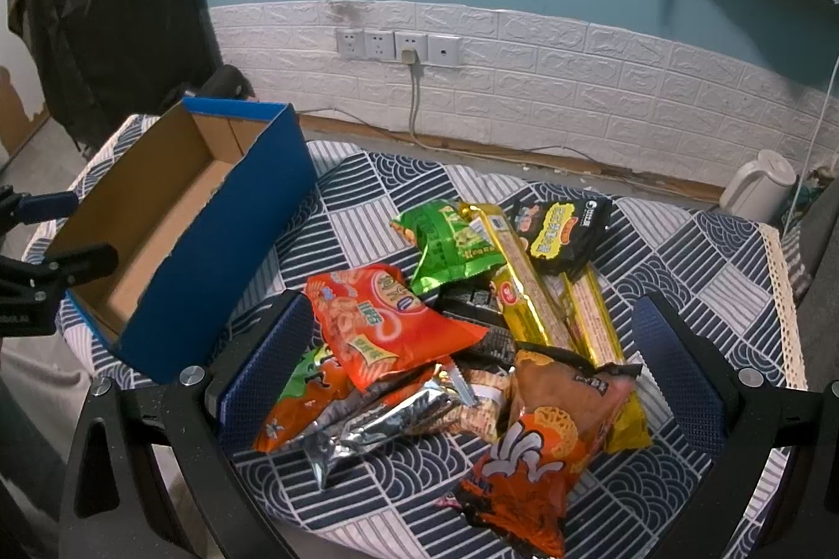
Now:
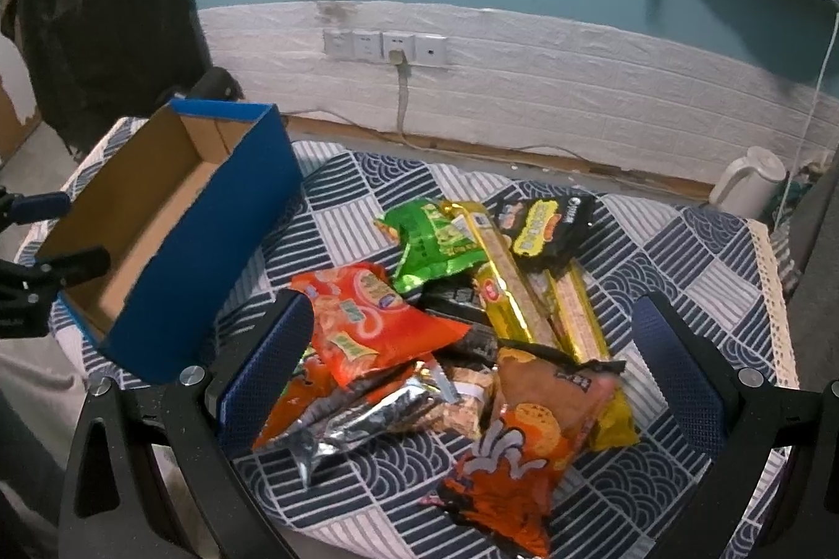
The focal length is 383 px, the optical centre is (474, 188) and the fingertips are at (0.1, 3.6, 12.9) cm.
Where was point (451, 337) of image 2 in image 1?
[469, 340]
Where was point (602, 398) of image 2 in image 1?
[618, 401]
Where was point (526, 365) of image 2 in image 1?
[543, 368]
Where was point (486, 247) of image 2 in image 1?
[504, 250]
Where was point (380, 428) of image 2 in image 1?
[397, 430]
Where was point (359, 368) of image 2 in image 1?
[378, 371]
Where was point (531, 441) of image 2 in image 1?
[549, 444]
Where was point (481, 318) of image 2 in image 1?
[498, 320]
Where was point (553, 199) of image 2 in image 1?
[570, 202]
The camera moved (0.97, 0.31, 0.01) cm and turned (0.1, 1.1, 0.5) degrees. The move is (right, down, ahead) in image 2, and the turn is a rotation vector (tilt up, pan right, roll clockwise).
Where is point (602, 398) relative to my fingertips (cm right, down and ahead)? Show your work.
Match in image 1: (618, 401)
Lens distortion: too large to triangulate
Depth ≈ 21.8 cm
Right of the camera ≈ 8.6 cm
Down from the camera ≈ 14.0 cm
From the fingertips = (right, down, depth) - fingertips = (8.6, 14.0, 21.8) - (0.1, 3.6, 12.9) = (8.5, 10.4, 8.9) cm
Between the fingers? no
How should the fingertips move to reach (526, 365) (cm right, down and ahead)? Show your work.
Match in image 1: (543, 368)
Lens distortion: too large to triangulate
Depth ≈ 24.7 cm
Right of the camera ≈ 3.7 cm
Down from the camera ≈ 12.4 cm
From the fingertips = (right, down, depth) - fingertips = (3.7, 12.4, 24.7) - (0.1, 3.6, 12.9) = (3.6, 8.8, 11.8) cm
Between the fingers? no
